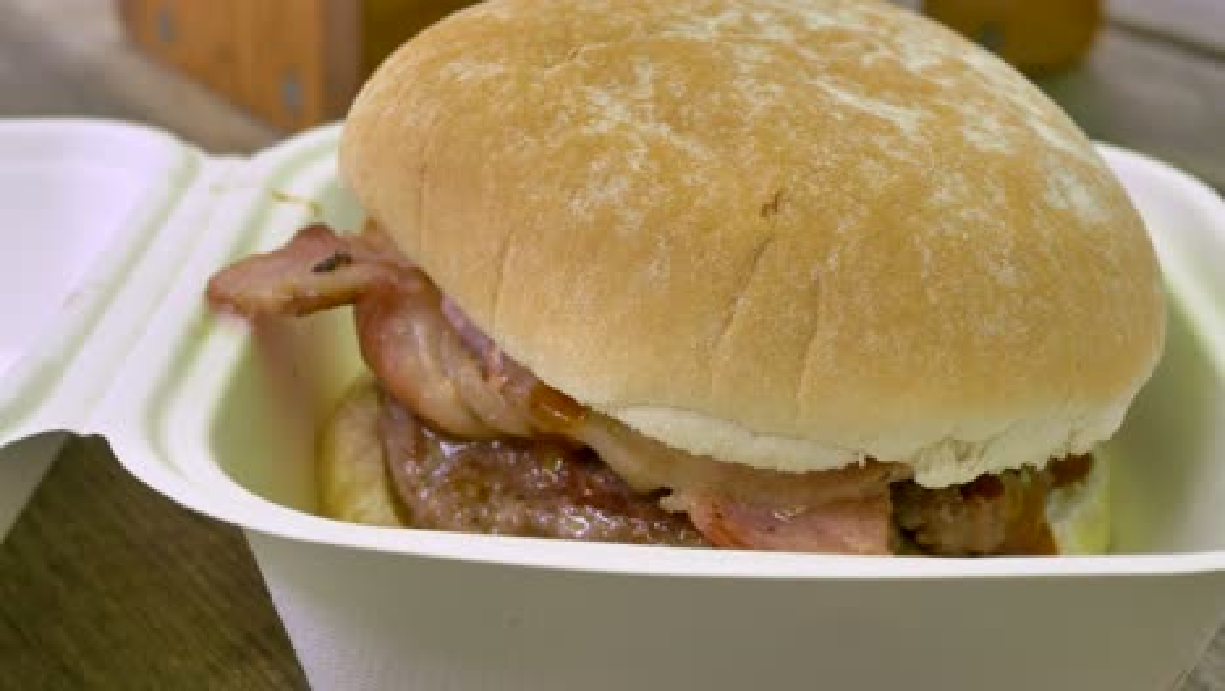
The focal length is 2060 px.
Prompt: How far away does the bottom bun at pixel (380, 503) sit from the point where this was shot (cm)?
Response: 26.7

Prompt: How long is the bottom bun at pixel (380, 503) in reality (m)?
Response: 0.103

